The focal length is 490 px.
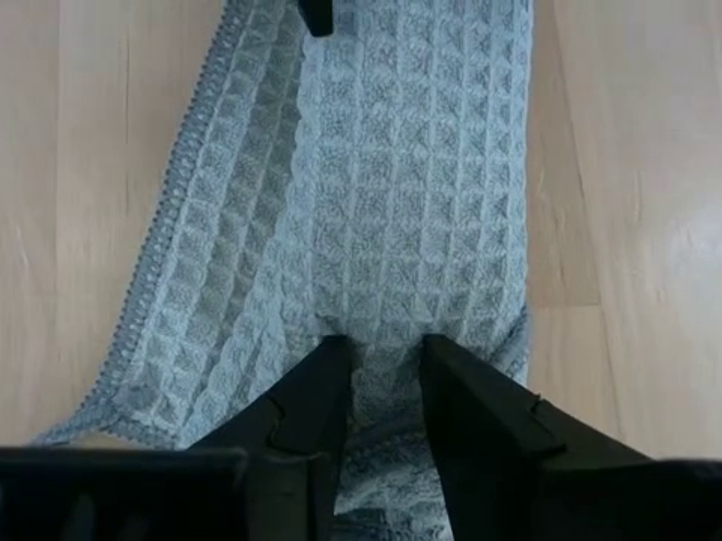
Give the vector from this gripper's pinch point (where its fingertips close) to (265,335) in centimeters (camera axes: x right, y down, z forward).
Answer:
(-2.8, -0.4, 0.7)

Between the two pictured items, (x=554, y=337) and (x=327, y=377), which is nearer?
(x=327, y=377)

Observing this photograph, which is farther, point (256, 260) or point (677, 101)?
point (677, 101)

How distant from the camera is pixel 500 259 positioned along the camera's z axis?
10.9 centimetres

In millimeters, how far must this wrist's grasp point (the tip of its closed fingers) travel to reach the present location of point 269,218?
45

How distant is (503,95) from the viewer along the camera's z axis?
0.11 m

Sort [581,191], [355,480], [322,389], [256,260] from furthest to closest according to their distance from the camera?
[581,191] → [256,260] → [355,480] → [322,389]

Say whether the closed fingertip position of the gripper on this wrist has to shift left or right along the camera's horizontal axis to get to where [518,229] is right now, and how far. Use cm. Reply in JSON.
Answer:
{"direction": "right", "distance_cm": 3.0}

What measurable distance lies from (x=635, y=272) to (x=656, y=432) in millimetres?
43

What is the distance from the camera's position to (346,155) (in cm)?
10.6

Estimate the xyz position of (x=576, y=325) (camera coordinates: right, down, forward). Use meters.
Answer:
(0.059, 0.015, 0.135)

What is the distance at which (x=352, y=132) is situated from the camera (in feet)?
0.35

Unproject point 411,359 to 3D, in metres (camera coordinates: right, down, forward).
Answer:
(0.011, 0.019, 0.106)

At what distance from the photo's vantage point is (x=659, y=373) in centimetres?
13.6

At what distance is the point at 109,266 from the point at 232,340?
1.50 inches

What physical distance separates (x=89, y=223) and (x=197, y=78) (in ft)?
0.16

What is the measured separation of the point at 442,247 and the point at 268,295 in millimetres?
43

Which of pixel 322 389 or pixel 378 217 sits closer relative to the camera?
pixel 322 389

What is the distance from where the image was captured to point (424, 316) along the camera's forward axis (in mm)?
106

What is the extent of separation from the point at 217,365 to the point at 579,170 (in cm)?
11.5

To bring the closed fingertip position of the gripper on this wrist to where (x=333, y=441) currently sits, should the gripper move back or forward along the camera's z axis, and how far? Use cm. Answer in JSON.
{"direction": "back", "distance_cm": 3.3}

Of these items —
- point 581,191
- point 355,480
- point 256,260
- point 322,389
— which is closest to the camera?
point 322,389

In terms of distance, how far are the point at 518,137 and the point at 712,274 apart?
0.08 m

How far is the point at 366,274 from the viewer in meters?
0.10

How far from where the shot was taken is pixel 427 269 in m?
0.11

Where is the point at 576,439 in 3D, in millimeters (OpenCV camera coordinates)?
(27, 21, 63)

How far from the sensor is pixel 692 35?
6.18 inches
